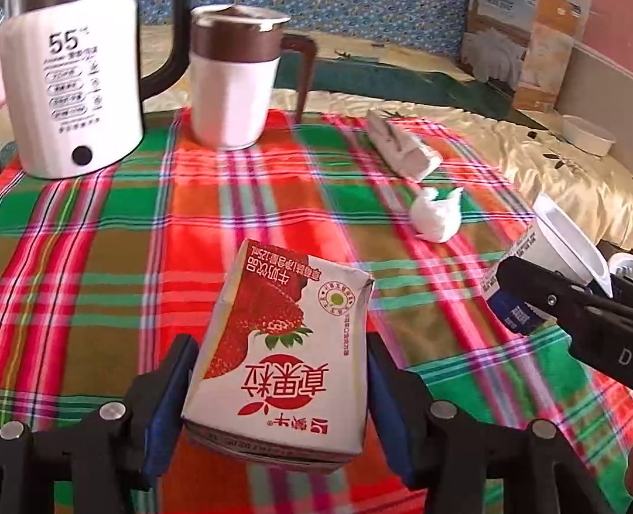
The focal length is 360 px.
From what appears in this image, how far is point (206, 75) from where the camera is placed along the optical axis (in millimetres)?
281

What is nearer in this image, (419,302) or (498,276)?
(498,276)

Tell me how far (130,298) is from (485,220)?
312 millimetres

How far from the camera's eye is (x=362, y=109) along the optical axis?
2.328 feet

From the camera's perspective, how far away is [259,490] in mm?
133

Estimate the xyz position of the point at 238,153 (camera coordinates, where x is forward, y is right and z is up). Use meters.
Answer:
(0.334, -0.075, 0.101)

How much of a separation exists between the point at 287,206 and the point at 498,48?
4.518 ft

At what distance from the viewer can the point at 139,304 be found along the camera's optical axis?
0.624ft

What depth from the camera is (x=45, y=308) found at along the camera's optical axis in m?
0.169

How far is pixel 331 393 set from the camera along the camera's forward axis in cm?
9.9

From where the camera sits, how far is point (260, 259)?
12.6cm

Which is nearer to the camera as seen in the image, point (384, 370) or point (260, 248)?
point (384, 370)

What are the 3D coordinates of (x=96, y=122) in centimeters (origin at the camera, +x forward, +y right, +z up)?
(25.6, -19.0, 11.8)

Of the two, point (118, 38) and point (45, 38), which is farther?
point (118, 38)

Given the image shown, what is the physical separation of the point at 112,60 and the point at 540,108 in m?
1.521

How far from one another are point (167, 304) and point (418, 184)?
265 millimetres

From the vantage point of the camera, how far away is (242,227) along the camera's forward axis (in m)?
0.255
